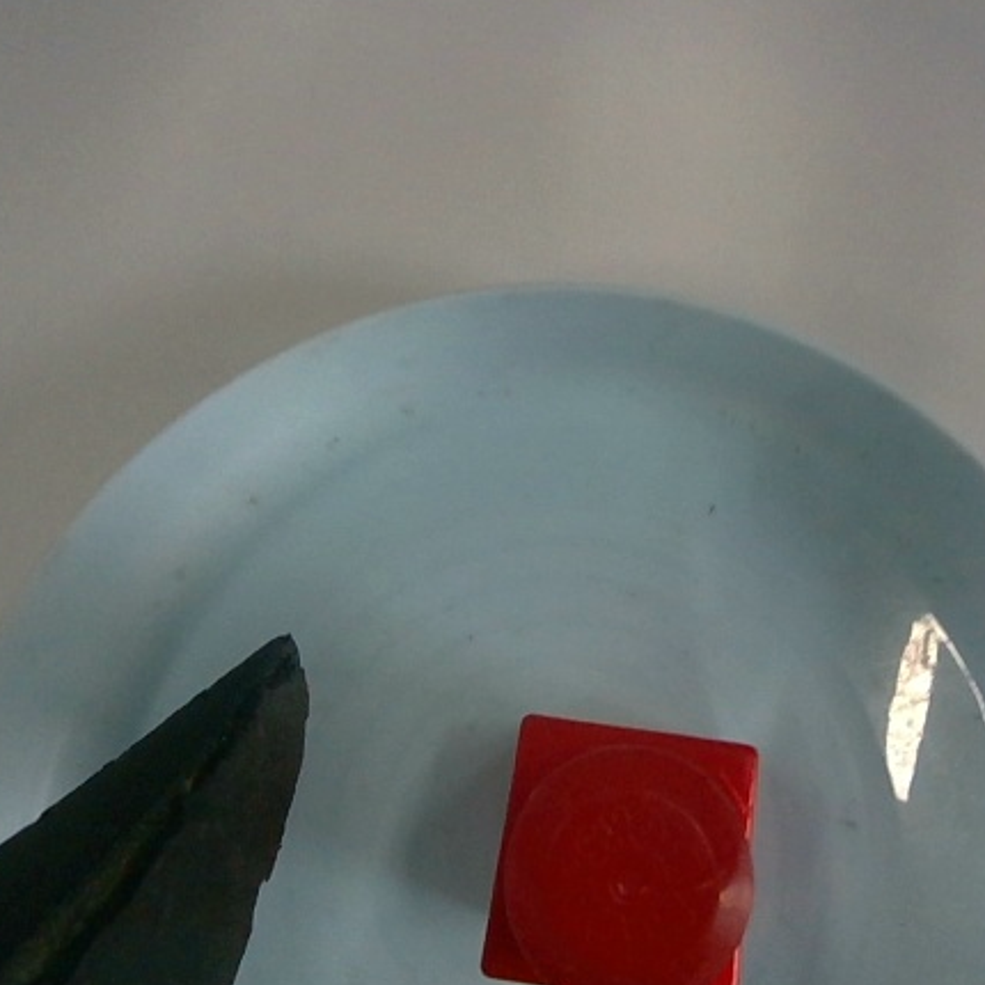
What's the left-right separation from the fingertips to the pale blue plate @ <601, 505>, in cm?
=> Left: 1.0 centimetres
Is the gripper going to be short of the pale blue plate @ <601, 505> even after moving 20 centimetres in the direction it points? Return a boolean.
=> False
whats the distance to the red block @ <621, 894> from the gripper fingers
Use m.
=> 0.024 metres
